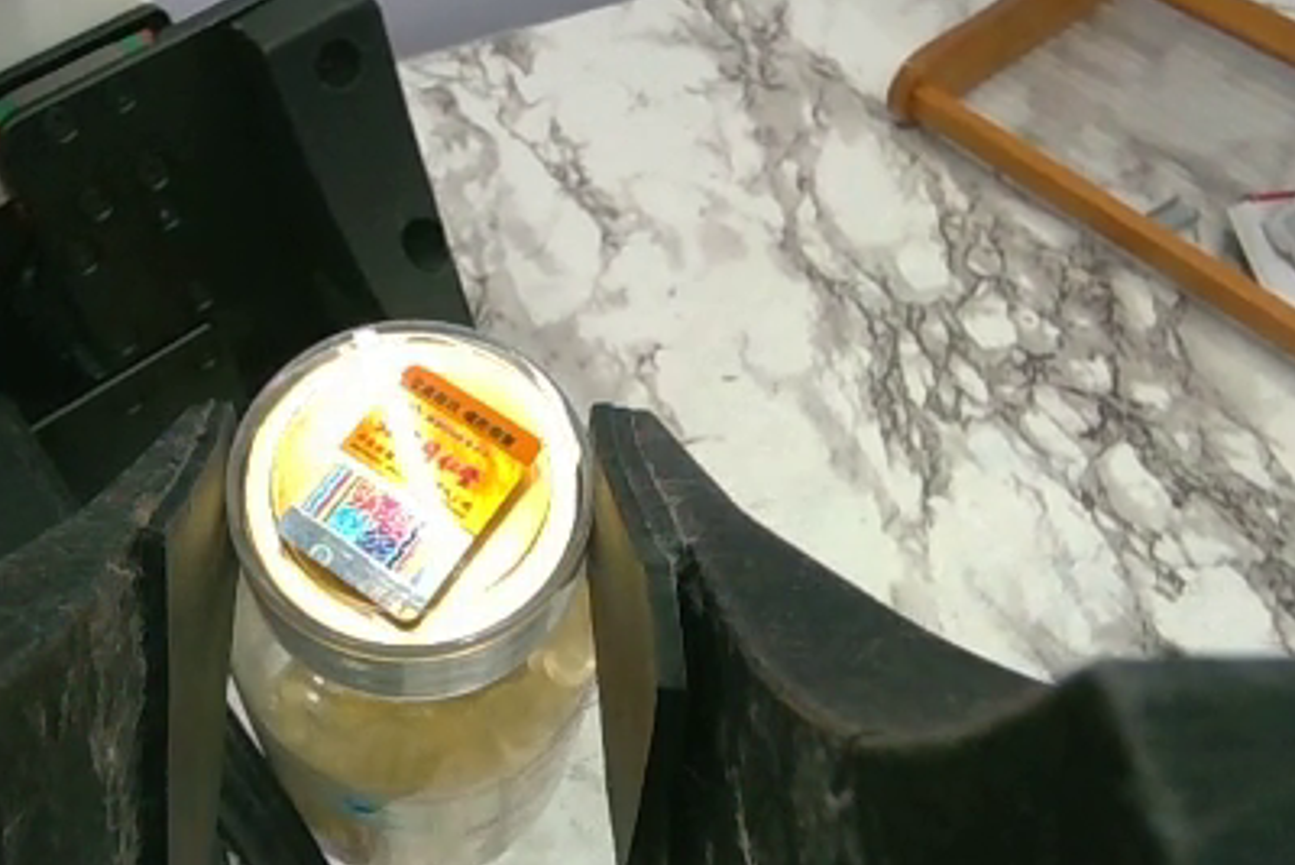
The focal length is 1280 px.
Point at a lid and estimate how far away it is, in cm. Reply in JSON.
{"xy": [496, 607], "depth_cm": 12.9}
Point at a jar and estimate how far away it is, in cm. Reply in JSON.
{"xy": [412, 724], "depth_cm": 14.1}
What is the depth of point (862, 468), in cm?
51.6
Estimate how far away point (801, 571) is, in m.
0.095
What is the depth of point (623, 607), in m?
0.122
